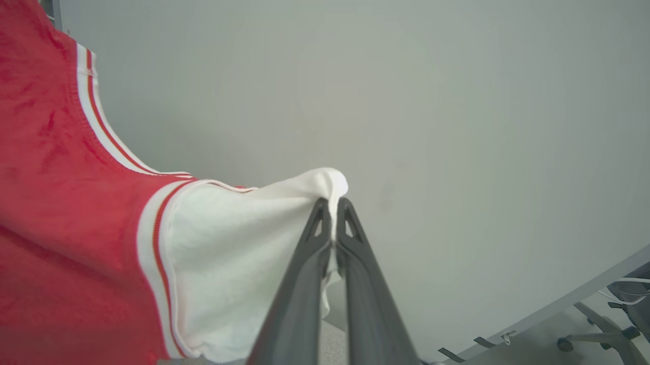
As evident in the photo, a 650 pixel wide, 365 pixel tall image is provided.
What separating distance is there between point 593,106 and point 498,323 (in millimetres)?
388

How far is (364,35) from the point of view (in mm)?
332

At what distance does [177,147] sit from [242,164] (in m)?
0.174

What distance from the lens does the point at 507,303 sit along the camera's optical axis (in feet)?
1.389

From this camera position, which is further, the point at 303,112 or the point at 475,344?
the point at 475,344

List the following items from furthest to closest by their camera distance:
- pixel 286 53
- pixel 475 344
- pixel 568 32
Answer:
1. pixel 475 344
2. pixel 286 53
3. pixel 568 32

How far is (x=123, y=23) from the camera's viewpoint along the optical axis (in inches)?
18.40

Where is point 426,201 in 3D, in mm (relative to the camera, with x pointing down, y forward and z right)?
(32, 394, 163)

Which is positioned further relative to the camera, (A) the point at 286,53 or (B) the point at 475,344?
(B) the point at 475,344

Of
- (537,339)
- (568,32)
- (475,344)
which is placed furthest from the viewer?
(537,339)

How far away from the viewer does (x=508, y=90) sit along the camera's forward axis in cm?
30.8

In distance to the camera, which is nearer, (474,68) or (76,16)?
(474,68)

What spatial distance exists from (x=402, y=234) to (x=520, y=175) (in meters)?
0.193

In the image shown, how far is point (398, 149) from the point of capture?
377 mm

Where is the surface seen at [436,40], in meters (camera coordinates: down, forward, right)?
(-0.177, 0.309, 0.142)

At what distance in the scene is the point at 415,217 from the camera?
412mm

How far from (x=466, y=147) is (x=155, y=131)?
61.8cm

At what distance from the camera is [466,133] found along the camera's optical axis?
339 millimetres

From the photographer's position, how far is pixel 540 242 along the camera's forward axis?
0.365 meters

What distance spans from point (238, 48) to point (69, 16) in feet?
1.467

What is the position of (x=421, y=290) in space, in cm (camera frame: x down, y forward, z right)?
(20.8, 46.9, 18.5)

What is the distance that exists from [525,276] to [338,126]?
1.265 feet

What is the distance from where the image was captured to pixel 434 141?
35.6 centimetres
